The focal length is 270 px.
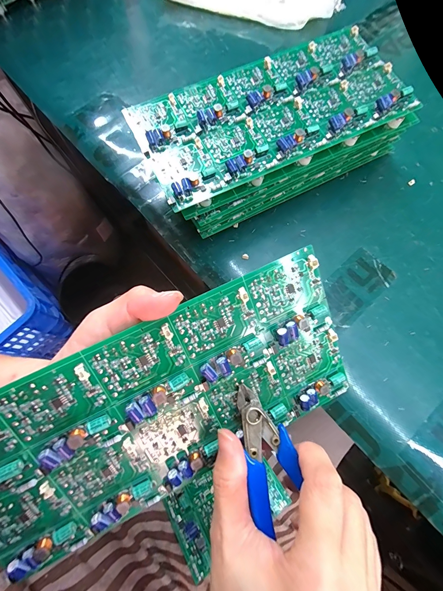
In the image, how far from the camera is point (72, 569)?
20.0 cm

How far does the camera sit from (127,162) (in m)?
0.288

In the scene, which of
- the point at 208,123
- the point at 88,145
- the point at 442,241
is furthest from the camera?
the point at 88,145

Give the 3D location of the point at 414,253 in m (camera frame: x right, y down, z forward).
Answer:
(0.183, -0.040, 0.259)

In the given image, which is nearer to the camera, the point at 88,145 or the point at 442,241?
the point at 442,241

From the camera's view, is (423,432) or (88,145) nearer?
(423,432)

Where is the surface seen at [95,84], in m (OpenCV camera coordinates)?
(-0.148, -0.247, 0.319)

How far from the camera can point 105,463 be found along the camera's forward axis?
5.93 inches

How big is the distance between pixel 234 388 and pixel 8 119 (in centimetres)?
73.4

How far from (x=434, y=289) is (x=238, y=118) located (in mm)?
228

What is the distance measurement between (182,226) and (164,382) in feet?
0.533

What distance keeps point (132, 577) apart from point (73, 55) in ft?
1.833

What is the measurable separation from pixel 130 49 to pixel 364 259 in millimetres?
382

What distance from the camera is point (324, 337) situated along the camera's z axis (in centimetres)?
17.6

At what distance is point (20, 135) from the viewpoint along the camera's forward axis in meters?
0.583

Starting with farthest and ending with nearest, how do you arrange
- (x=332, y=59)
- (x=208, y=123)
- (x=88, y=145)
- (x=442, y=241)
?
(x=88, y=145), (x=442, y=241), (x=332, y=59), (x=208, y=123)

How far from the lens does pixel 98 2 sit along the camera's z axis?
15.86 inches

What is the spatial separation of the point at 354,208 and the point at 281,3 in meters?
0.315

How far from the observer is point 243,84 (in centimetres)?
22.8

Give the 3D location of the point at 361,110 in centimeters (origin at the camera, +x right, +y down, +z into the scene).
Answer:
(11.3, -14.8, 21.9)

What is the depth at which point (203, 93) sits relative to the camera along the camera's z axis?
225mm

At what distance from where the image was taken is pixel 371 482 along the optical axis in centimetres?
69.1

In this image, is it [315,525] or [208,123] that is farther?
[208,123]
